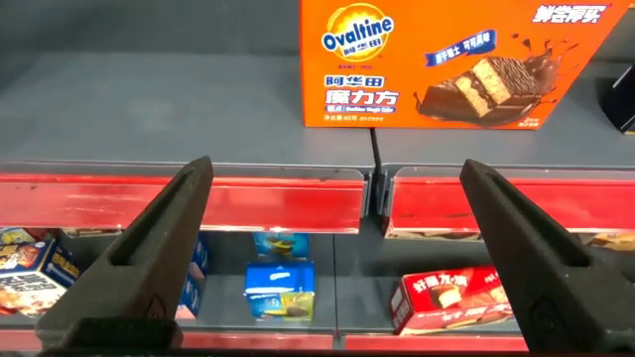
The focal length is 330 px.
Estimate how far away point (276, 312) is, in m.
0.52
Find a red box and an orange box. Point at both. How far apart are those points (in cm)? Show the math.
Red box: at (451, 297), depth ≈ 47.4 cm
Orange box: at (447, 64), depth ≈ 20.0 cm
Gap across the image ≈ 27.2 cm
Depth gap = 47.4 - 20.0 = 27.4 cm
Straight-line distance = √(gap across the image² + depth gap²) = √(27.2² + 27.4²) = 38.6 cm
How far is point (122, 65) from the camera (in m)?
0.29
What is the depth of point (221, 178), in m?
0.22
